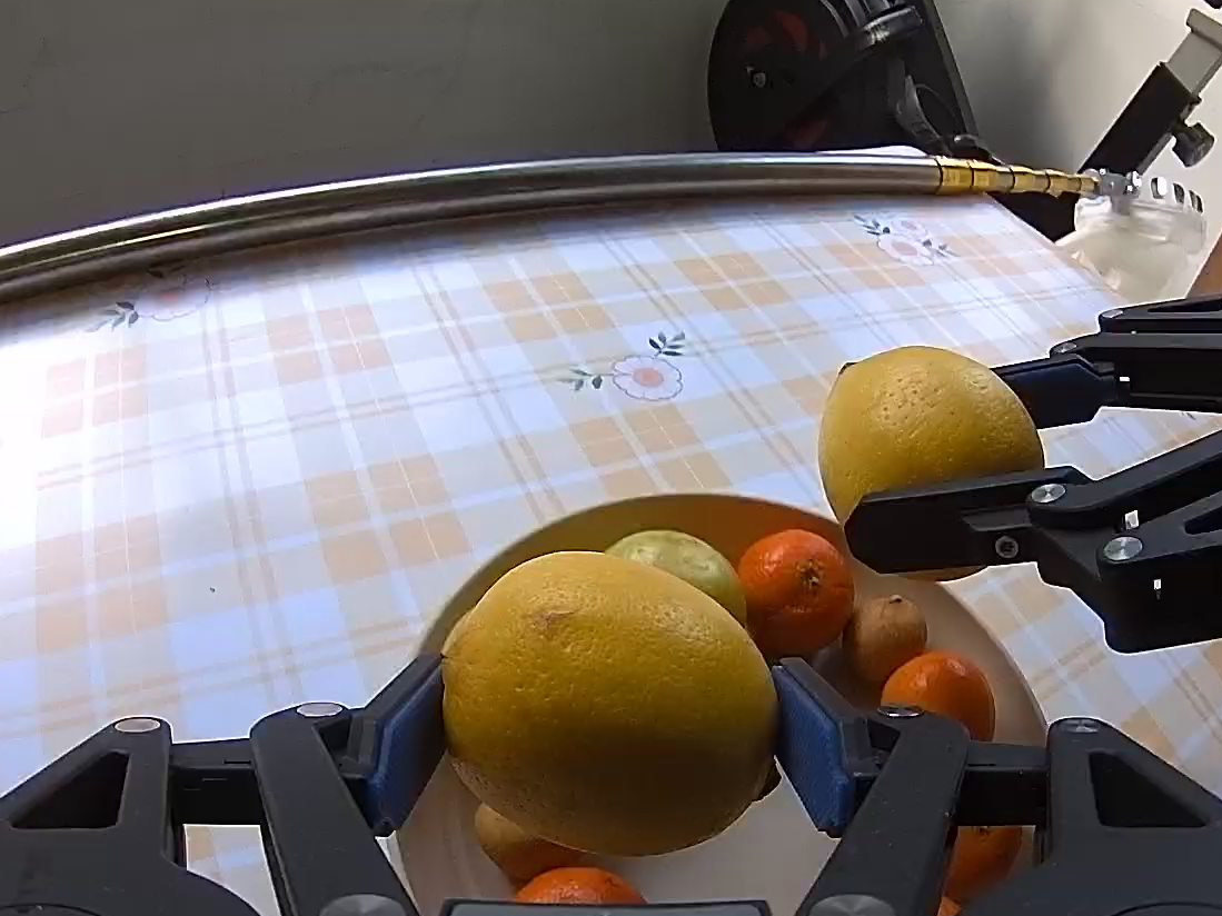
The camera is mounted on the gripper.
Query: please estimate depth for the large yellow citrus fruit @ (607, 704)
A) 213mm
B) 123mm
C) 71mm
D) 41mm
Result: B
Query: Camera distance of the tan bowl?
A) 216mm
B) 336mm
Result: A
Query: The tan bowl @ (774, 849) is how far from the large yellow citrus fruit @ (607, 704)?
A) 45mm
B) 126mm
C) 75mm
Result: B
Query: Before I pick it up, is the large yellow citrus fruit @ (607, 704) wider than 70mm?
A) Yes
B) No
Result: B
